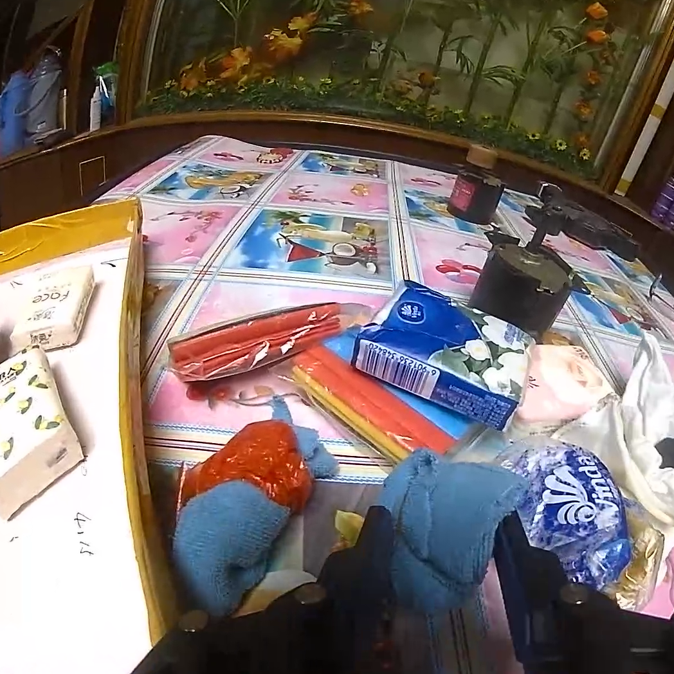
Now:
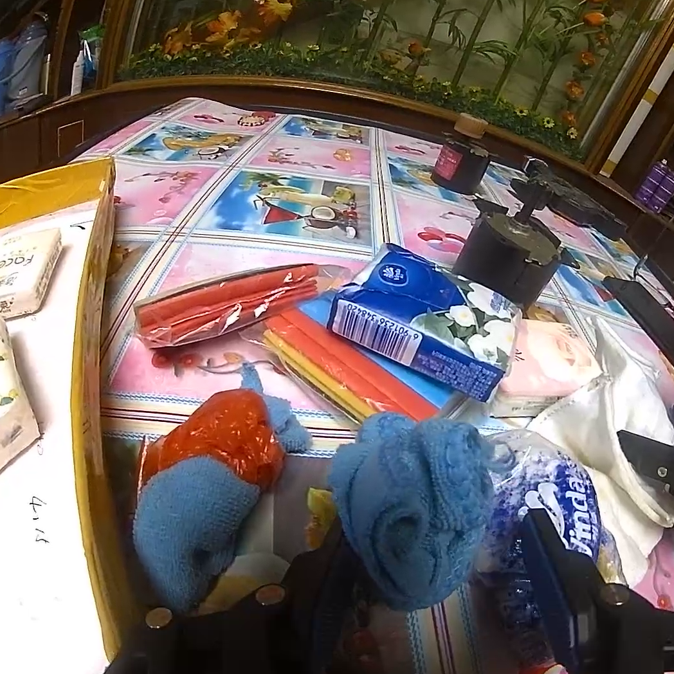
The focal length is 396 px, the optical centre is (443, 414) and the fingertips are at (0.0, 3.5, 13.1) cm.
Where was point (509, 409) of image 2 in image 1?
[527, 434]
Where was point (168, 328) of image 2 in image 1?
[200, 364]
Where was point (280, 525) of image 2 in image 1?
[309, 543]
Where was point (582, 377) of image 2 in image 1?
[592, 398]
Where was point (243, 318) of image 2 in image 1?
[271, 355]
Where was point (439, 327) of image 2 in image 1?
[455, 362]
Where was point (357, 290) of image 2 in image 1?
[378, 329]
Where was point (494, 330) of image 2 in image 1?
[507, 362]
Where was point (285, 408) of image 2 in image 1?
[313, 437]
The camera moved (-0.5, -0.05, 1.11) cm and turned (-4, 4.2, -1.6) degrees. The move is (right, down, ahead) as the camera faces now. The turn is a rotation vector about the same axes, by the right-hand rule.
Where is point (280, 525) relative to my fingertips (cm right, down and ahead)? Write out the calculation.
In image 1: (309, 543)
Lens distortion: too large to triangulate
Depth by eye ≈ 12.4 cm
Right of the camera ≈ -5.6 cm
Down from the camera ≈ 3.8 cm
Offset = (right, down, depth) - fingertips = (-5.6, 3.8, 12.4) - (0.0, 3.5, 13.1) = (-5.6, 0.3, -0.7) cm
Would closing now pinch that exact spot? no
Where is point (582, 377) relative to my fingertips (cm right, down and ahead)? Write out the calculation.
In image 1: (592, 398)
Lens distortion: too large to triangulate
Depth by eye ≈ 20.4 cm
Right of the camera ≈ 7.5 cm
Down from the camera ≈ -2.0 cm
Offset = (right, down, depth) - fingertips = (7.5, -2.0, 20.4) - (0.0, 3.5, 13.1) = (7.5, -5.5, 7.3) cm
Would closing now pinch that exact spot? no
